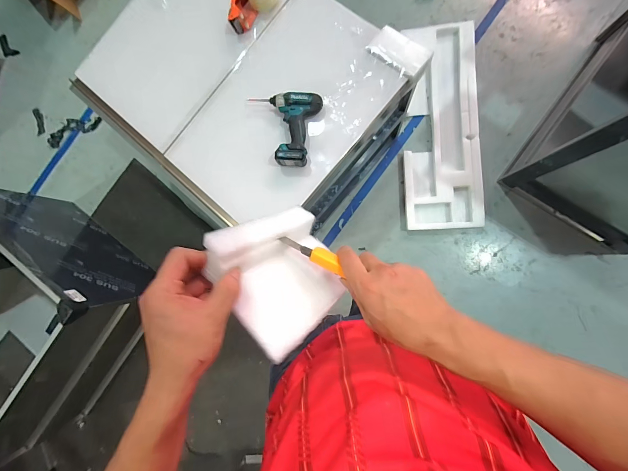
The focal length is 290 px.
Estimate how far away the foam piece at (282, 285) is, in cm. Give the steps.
Endpoints: (206, 233), (295, 349)
True size: about 18.9 cm
Apparent size = sqrt((295 - 206)^2 + (349 - 233)^2) = 146 px
Depth = focal length * true size / apparent size = 290 * 18.9 / 146 = 37.5 cm
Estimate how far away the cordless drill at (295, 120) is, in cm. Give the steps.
Endpoints: (247, 100), (322, 99)
True size: about 21.4 cm
Apparent size = sqrt((322 - 247)^2 + (100 - 99)^2) = 75 px
Depth = focal length * true size / apparent size = 290 * 21.4 / 75 = 82.7 cm
